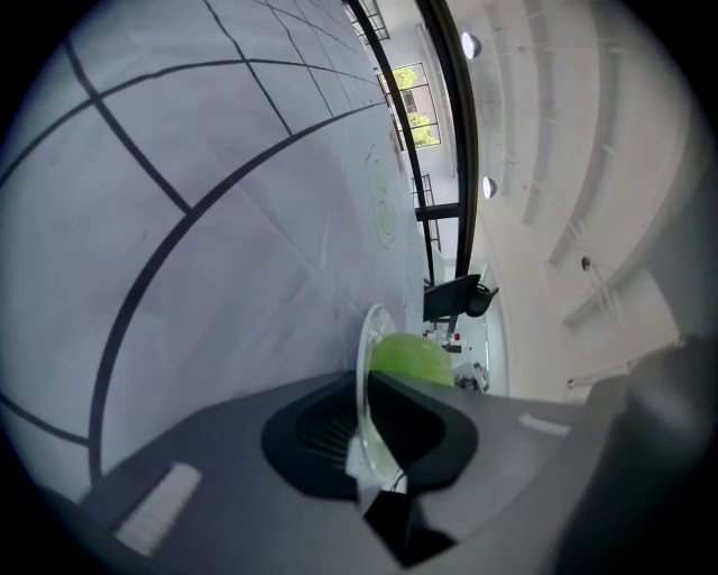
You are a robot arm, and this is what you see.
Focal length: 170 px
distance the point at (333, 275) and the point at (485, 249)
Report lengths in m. 4.52
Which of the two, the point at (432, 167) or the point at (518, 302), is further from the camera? point at (432, 167)
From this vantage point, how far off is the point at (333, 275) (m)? 0.10
